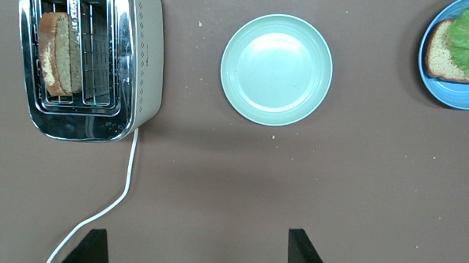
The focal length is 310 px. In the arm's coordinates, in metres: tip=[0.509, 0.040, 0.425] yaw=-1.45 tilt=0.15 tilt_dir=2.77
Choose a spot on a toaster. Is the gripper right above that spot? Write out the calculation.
Toaster: pixel (149, 46)
Going straight down, the gripper lands at: (229, 102)
Offset right in the picture ≈ -0.117 m
Offset up in the picture ≈ 0.106 m
Picture right, in the arm's axes = (cos(yaw), sin(yaw)) = (cos(-1.45), sin(-1.45)) = (0.121, -0.993)
Picture up, in the arm's axes = (-sin(yaw), cos(yaw)) = (0.993, 0.121)
Move = offset right × picture right + offset up × picture up = -0.117 × (0.121, -0.993) + 0.106 × (0.993, 0.121) = (0.091, 0.129) m
Goal = tip + move = (0.509, 0.040) + (0.091, 0.129) = (0.600, 0.169) m
Length of the move = √(0.091² + 0.129²) = 0.158 m
Lined up (within 0.02 m)? 0.158 ≥ 0.02, so no
